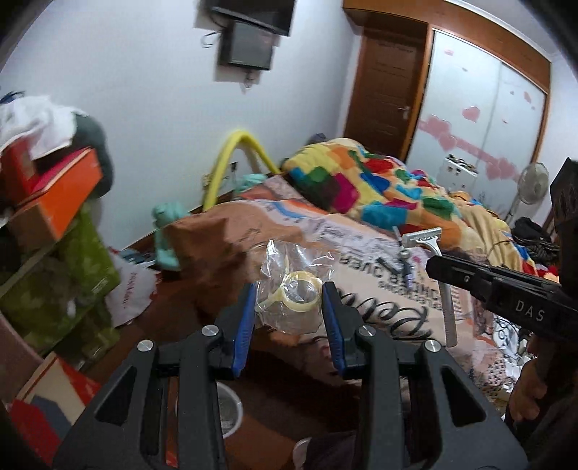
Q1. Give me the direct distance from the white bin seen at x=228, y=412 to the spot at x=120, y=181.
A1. 1030 mm.

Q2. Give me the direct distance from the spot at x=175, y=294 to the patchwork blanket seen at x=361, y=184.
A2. 953 mm.

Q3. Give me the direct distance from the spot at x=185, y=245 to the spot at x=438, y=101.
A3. 2437 mm.

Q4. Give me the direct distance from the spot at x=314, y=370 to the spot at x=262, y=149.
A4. 1444 mm.

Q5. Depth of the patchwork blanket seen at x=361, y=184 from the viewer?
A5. 885 mm.

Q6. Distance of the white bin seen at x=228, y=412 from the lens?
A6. 523 mm.

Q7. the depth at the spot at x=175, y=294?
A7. 892 mm.

